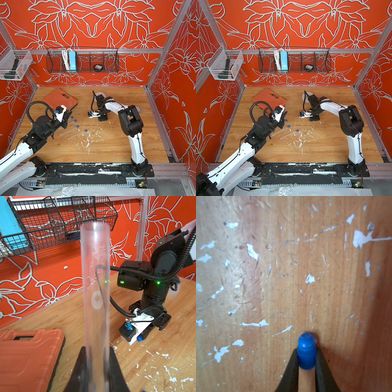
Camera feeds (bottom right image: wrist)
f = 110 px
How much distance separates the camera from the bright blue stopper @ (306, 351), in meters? 0.083 m.
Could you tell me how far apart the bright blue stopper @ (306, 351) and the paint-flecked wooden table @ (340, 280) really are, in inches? 2.2 in.
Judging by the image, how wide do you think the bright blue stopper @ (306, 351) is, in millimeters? 15 mm.
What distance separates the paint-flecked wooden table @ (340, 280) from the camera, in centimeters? 8.5 cm.
